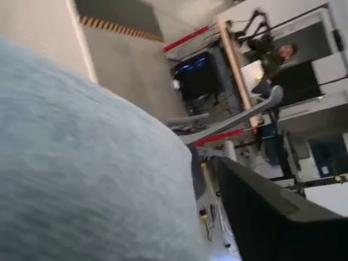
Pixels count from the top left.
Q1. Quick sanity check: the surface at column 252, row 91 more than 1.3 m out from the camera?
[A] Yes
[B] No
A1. [A] Yes

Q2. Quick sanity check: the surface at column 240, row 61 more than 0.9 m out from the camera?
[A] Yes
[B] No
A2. [A] Yes

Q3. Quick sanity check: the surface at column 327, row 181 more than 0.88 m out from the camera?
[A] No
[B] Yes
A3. [B] Yes

